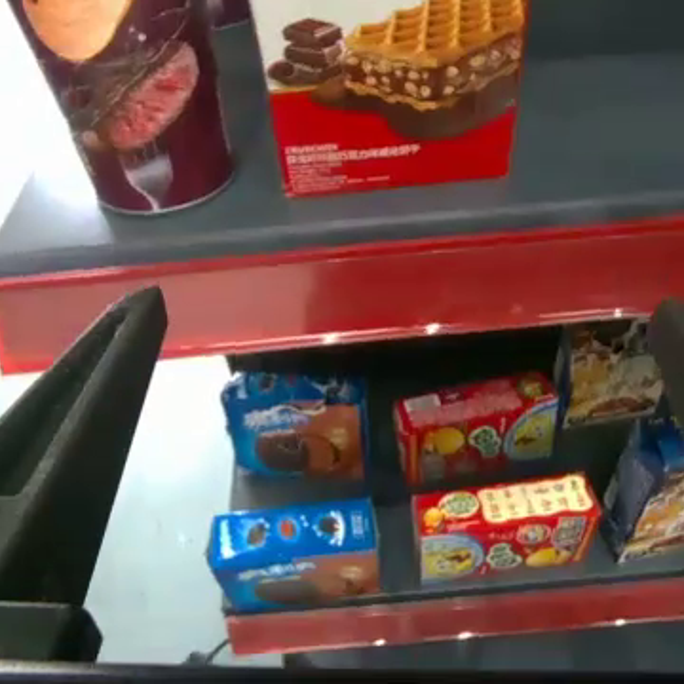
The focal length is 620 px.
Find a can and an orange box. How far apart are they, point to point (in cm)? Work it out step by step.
Can: pixel (122, 50), depth ≈ 21.9 cm
Orange box: pixel (512, 525), depth ≈ 50.0 cm
Offset across the image ≈ 32.4 cm
Depth offset = 50.0 − 21.9 = 28.1 cm
Total distance = √(offset across the image² + depth offset²) = √(32.4² + 28.1²) = 42.9 cm
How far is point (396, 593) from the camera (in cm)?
53.5
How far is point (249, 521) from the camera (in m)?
0.51
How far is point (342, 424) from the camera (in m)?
0.60
